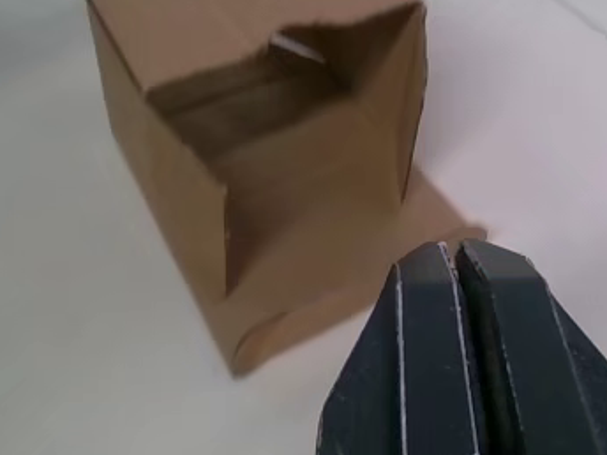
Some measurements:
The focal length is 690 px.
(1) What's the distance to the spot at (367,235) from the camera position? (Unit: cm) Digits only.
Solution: 25.3
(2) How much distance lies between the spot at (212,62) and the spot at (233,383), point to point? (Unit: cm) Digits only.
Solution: 10.4
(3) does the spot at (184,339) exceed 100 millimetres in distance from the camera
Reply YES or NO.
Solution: YES.
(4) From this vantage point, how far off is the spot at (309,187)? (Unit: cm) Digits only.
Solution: 26.7
